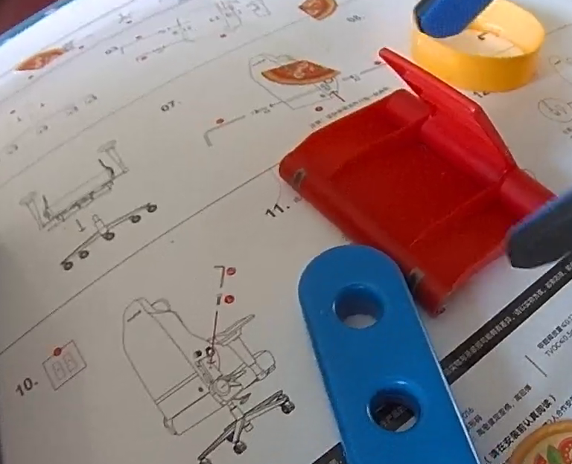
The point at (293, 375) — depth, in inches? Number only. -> 7.8
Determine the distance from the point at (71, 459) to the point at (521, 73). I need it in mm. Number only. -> 288
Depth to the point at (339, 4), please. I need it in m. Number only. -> 0.368
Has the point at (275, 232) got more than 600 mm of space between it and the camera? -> No.
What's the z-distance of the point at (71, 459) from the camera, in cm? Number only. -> 18.9
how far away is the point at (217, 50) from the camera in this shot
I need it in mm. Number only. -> 345
